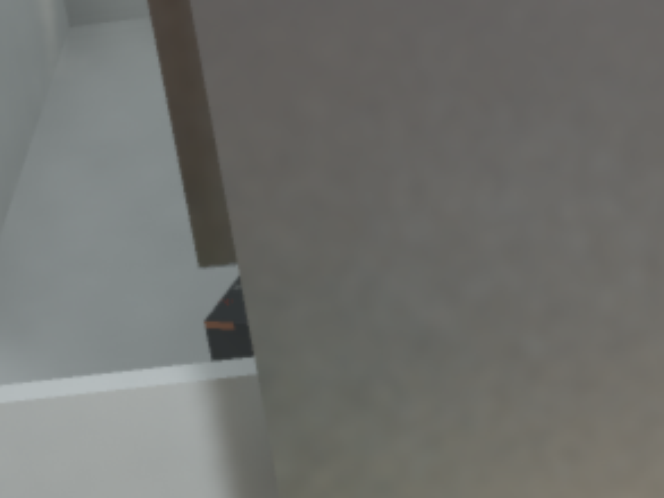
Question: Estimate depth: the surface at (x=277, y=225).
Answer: Roughly 0.411 meters.

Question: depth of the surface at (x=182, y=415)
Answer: Roughly 0.459 meters.

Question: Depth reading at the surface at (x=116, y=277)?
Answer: Roughly 0.639 meters.

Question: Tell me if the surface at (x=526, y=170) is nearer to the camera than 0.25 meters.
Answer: Nope.

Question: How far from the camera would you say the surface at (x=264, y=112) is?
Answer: Roughly 0.398 meters.

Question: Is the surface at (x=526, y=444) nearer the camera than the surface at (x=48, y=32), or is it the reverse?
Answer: The surface at (x=526, y=444).

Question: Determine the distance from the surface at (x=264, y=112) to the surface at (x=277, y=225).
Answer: Roughly 0.026 meters.

